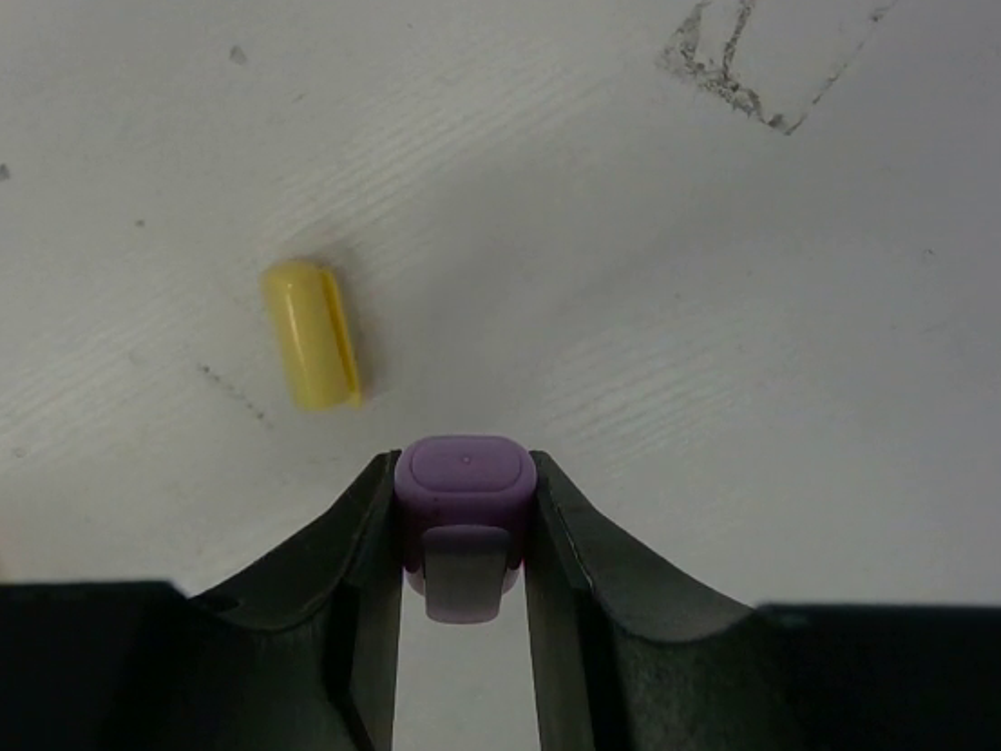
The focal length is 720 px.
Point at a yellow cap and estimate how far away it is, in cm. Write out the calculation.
Location: (301, 292)
Opposite edges: (293, 261), (329, 405)
Span in pixels = √((329 − 293)² + (405 − 261)²) = 148 px
Actual span ≈ 4.0 cm
Depth = focal length × actual span / span in pixels = 720 × 4.0 / 148 = 19.5 cm
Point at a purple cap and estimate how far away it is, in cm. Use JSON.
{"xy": [466, 487], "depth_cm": 11.6}
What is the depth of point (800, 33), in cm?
19.4
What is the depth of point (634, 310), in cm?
20.9
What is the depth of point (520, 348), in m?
0.211
